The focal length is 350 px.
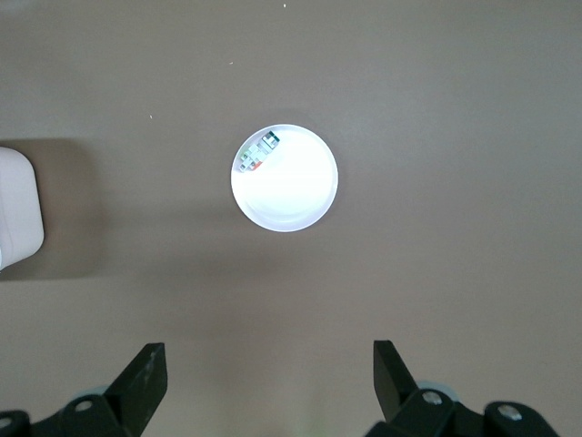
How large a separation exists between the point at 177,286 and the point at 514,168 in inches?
25.30

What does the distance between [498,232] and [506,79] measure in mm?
263

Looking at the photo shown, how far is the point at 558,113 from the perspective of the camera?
59.5 cm

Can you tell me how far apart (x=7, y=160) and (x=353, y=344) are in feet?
2.213

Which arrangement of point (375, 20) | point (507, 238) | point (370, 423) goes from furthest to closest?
point (370, 423)
point (507, 238)
point (375, 20)

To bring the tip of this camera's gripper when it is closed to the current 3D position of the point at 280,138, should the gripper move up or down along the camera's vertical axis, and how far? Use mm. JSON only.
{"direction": "up", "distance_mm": 198}

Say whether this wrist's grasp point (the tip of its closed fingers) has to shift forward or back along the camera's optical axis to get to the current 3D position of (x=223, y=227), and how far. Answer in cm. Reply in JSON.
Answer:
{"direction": "forward", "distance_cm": 47.6}

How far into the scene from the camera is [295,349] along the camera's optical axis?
2.214 ft

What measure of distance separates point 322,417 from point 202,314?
316 millimetres

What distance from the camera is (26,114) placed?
0.614 metres

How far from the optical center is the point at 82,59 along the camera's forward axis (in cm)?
59.8

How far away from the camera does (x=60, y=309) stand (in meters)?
0.672

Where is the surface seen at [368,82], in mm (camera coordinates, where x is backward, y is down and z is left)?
(-594, -233, -128)

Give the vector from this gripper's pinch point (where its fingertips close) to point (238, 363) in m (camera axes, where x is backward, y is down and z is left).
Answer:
(-0.518, 0.220, 0.095)

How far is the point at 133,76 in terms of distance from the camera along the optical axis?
1.971ft

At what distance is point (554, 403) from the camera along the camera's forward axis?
0.682 meters

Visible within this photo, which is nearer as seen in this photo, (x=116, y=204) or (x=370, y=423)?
(x=116, y=204)

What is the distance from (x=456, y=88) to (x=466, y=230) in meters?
0.247

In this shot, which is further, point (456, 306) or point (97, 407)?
point (456, 306)

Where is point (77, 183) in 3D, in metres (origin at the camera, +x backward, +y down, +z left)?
(-0.633, -0.066, 0.390)

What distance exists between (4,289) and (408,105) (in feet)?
2.700

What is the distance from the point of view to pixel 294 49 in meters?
0.588

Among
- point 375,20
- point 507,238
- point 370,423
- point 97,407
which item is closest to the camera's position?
point 97,407

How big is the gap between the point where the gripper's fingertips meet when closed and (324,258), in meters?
0.486

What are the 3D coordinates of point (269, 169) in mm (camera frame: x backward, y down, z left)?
(-618, -88, 41)

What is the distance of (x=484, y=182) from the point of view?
2.023 ft

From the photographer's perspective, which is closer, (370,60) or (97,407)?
(97,407)
